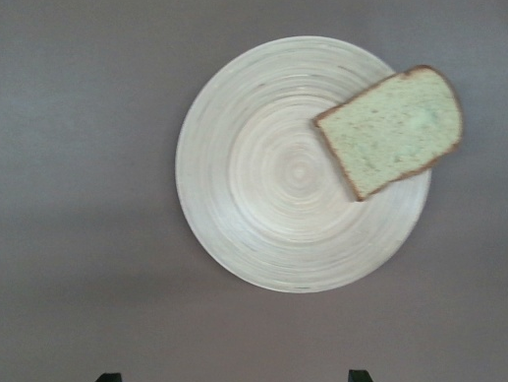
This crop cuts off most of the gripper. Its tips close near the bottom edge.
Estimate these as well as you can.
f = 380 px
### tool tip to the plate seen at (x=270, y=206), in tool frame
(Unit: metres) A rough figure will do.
Right 0.02 meters, up 0.07 meters and forward 0.34 meters

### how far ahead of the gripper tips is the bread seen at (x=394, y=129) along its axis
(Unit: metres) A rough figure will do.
0.28 meters

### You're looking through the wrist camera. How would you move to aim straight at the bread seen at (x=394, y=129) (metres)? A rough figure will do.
Right 0.16 meters and up 0.16 meters

